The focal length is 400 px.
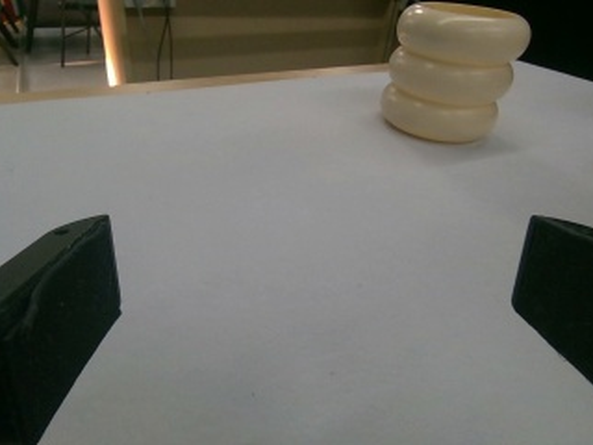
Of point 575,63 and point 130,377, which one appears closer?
point 130,377

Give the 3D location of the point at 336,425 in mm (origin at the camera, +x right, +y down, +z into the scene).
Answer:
(14, 72, 143)

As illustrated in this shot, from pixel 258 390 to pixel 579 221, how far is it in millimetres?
245

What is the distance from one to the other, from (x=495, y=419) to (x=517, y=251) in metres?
0.118

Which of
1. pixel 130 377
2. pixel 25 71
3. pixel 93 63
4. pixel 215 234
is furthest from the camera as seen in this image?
pixel 93 63

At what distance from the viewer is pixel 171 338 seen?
164mm

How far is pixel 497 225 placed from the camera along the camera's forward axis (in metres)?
0.263

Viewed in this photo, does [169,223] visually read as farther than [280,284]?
Yes

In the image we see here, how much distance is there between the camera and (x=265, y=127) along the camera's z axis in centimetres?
35.7

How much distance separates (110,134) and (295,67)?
157.1 centimetres

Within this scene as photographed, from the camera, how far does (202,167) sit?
0.938ft

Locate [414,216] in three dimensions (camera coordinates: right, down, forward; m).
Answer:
(0.074, -0.004, 0.261)

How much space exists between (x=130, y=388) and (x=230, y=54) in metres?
1.628

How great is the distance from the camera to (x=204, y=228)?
0.748 ft

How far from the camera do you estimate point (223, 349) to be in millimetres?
163

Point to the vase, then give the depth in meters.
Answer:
[454,69], 0.323 meters

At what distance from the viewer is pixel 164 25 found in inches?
55.29

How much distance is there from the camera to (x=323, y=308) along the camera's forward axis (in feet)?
0.615
